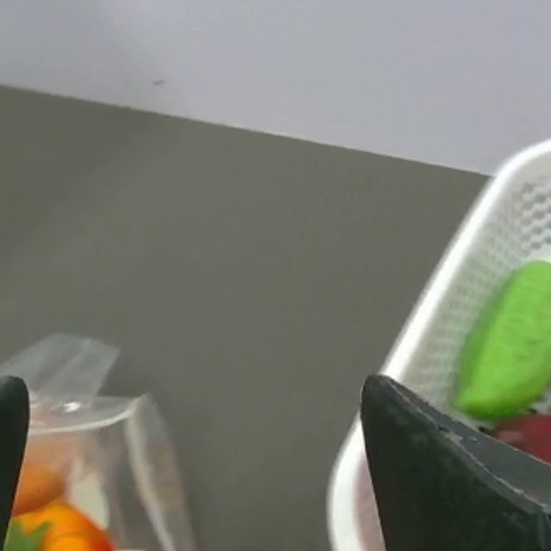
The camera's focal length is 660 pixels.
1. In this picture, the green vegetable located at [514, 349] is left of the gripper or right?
Right.
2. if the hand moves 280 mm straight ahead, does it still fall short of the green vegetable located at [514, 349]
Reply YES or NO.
NO.
